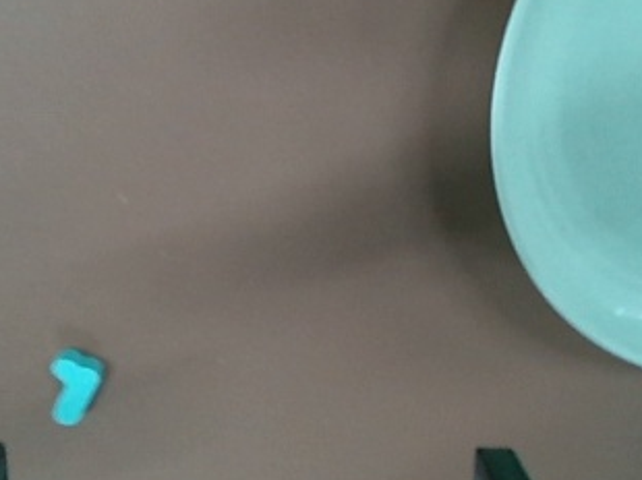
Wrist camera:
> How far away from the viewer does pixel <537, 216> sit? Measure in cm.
25.8
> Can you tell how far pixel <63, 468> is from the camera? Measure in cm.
30.4
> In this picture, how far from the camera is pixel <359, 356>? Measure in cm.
29.4
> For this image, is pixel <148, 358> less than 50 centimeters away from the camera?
Yes
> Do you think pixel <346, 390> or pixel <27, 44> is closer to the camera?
pixel <27, 44>
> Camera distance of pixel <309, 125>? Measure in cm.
25.7
